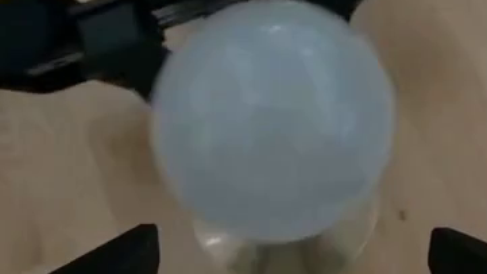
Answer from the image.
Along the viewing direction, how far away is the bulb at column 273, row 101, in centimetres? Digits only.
10.1

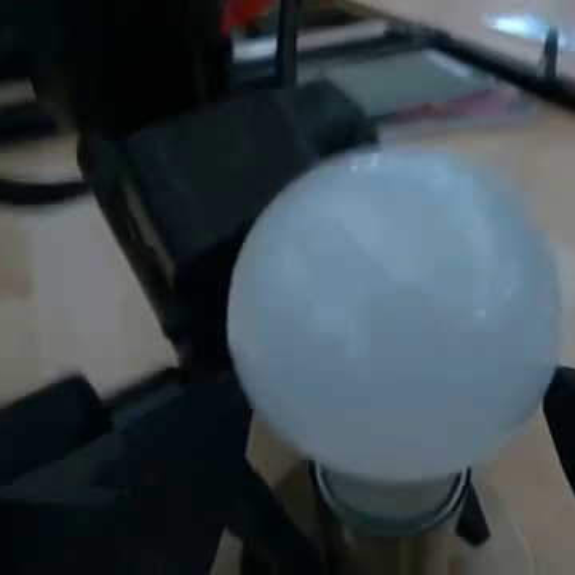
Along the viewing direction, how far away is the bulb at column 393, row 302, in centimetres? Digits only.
8.1

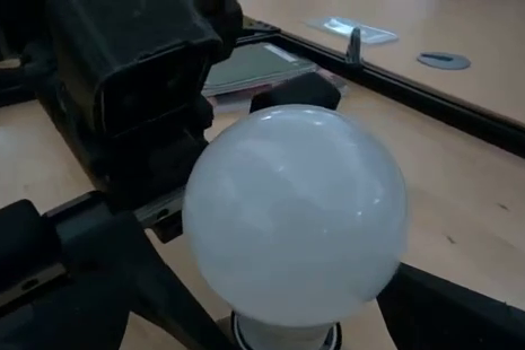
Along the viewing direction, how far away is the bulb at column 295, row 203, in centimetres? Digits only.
8.0

